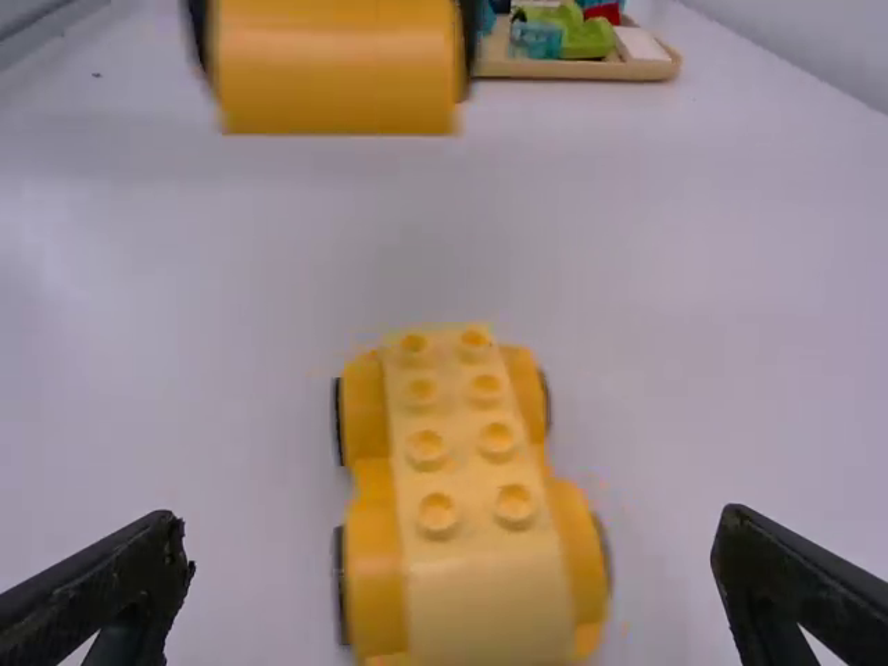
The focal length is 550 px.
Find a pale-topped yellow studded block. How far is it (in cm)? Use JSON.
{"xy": [489, 602], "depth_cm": 10.9}
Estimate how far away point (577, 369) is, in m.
0.203
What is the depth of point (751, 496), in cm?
16.6
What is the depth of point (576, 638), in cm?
11.6
